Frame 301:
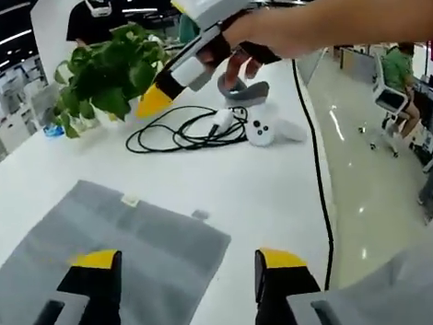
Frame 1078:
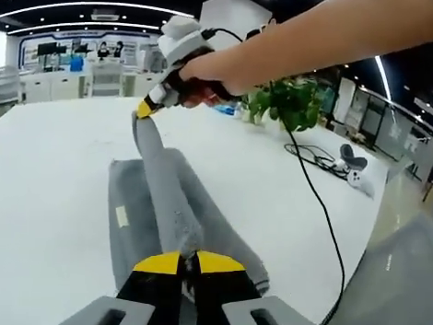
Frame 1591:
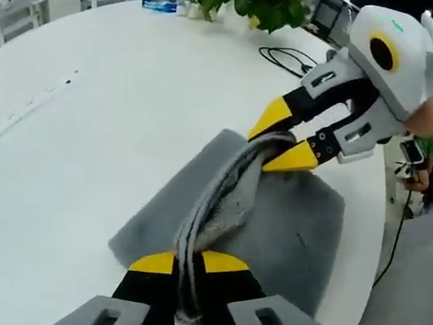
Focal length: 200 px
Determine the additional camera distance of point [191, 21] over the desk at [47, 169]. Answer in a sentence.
Point [191, 21] is farther by 14.6 inches.
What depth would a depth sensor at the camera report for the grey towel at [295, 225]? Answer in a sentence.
It's 5.7 inches away.
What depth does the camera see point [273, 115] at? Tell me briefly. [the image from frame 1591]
Roughly 6.5 inches.
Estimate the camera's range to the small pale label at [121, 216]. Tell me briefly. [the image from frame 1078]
Approximately 10.2 inches.
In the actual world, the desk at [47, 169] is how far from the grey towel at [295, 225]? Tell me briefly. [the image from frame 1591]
About 10.1 inches, straight-line.
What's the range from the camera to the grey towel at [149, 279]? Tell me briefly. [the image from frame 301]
Maybe 7.9 inches.
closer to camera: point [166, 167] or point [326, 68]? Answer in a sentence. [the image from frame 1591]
Point [326, 68] is the nearer one.
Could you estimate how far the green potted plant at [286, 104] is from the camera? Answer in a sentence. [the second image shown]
I'd say 29.9 inches.
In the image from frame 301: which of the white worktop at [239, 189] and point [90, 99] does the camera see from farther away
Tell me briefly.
Point [90, 99], by depth.
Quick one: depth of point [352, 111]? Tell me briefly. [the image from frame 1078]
196.9 inches.
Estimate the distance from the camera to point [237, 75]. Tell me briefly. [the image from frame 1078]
Estimated at 9.1 inches.
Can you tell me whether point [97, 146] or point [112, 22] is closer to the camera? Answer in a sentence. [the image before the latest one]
I'd say point [97, 146].
